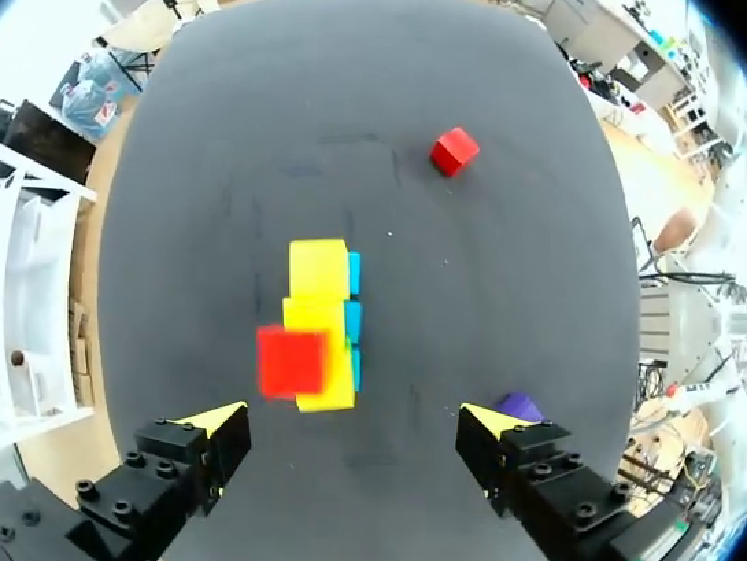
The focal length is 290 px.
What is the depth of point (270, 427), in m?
0.236
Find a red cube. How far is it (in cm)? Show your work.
Location: (294, 360)
Endpoints: (291, 331), (291, 397)
Span in the image = 397 - 331 = 66 px
Physical span ≈ 3.0 cm
Distance from the camera = focal length * physical span / span in the image = 290 * 3.0 / 66 = 13.2 cm
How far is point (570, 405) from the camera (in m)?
0.233
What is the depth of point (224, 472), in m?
0.076
